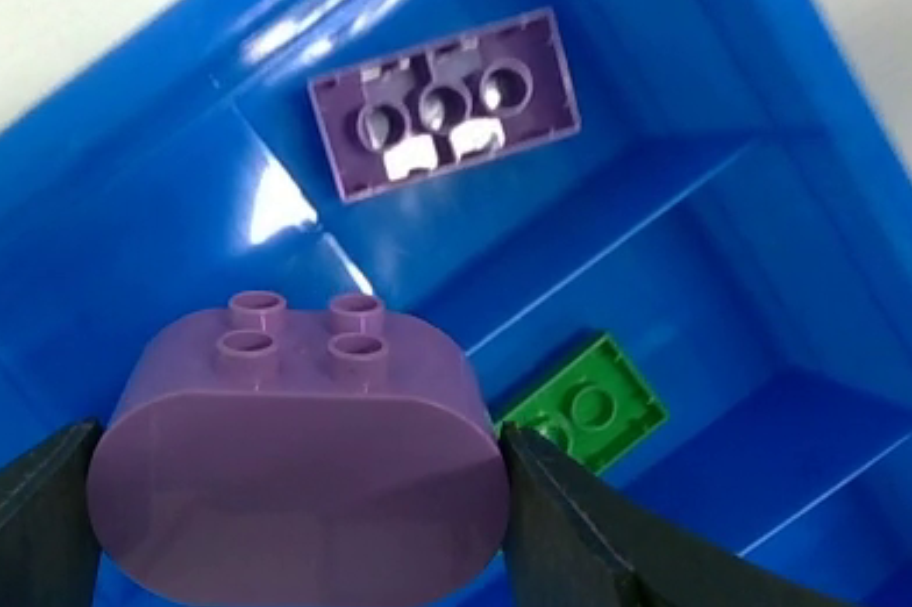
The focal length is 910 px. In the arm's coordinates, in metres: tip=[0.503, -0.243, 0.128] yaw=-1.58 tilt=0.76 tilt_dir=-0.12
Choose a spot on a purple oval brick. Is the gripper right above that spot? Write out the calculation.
Purple oval brick: pixel (291, 456)
Spot straight below the gripper: (302, 443)
Gap right in the picture ≈ -0.003 m
Gap up in the picture ≈ 0.003 m
Picture right, in the arm's axes = (cos(yaw), sin(yaw)) = (cos(-1.58), sin(-1.58)) = (-0.009, -1.000)
Picture up, in the arm's axes = (-sin(yaw), cos(yaw)) = (1.000, -0.009)
Move = gap right * picture right + gap up * picture up = -0.003 * (-0.009, -1.000) + 0.003 * (1.000, -0.009) = (0.003, 0.003) m
New position = tip + move = (0.503, -0.243) + (0.003, 0.003) = (0.506, -0.240) m
Distance to move = sqrt(0.003^2 + 0.003^2) = 0.004 m
Lined up (within 0.02 m)? 0.004 < 0.02, so yes
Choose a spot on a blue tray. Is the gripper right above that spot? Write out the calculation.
Blue tray: pixel (731, 222)
Spot straight below the gripper: (302, 443)
Gap right in the picture ≈ 0.121 m
Gap up in the picture ≈ 0.035 m
Picture right, in the arm's axes = (cos(yaw), sin(yaw)) = (cos(-1.58), sin(-1.58)) = (-0.009, -1.000)
Picture up, in the arm's axes = (-sin(yaw), cos(yaw)) = (1.000, -0.009)
Move = gap right * picture right + gap up * picture up = 0.121 * (-0.009, -1.000) + 0.035 * (1.000, -0.009) = (0.034, -0.121) m
New position = tip + move = (0.503, -0.243) + (0.034, -0.121) = (0.537, -0.364) m
Distance to move = sqrt(0.034^2 + (-0.121)^2) = 0.126 m
Lined up (within 0.02 m)? 0.126 >= 0.02, so no
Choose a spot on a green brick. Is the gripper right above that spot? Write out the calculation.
Green brick: pixel (596, 408)
Spot straight below the gripper: (302, 443)
Gap right in the picture ≈ 0.089 m
Gap up in the picture ≈ -0.017 m, after correcting for the viewing angle (in raw pixels, the point is above the landing spot)
Picture right, in the arm's axes = (cos(yaw), sin(yaw)) = (cos(-1.58), sin(-1.58)) = (-0.009, -1.000)
Picture up, in the arm's axes = (-sin(yaw), cos(yaw)) = (1.000, -0.009)
Move = gap right * picture right + gap up * picture up = 0.089 * (-0.009, -1.000) + (-0.017) * (1.000, -0.009) = (-0.018, -0.089) m
New position = tip + move = (0.503, -0.243) + (-0.018, -0.089) = (0.485, -0.332) m
Distance to move = sqrt((-0.018)^2 + (-0.089)^2) = 0.091 m
Lined up (within 0.02 m)? 0.091 >= 0.02, so no
